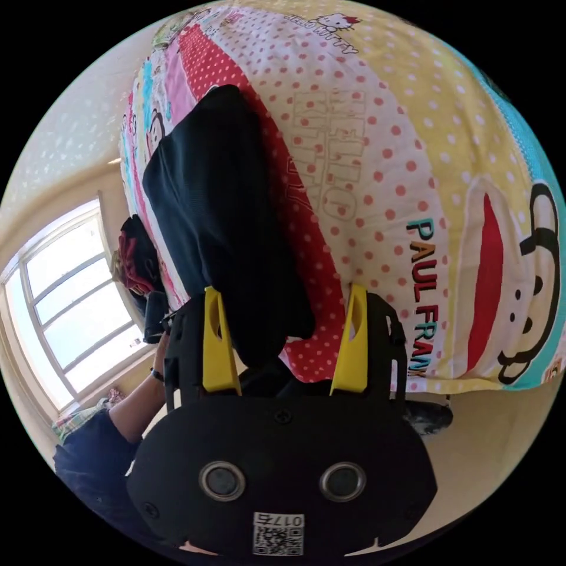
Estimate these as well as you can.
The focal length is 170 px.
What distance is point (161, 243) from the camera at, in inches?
17.9 in

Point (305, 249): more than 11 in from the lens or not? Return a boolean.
false

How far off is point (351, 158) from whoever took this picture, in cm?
9.3 cm

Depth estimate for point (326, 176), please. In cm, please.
11.0 cm

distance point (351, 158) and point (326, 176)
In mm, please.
24 mm

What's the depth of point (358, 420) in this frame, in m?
0.041 m

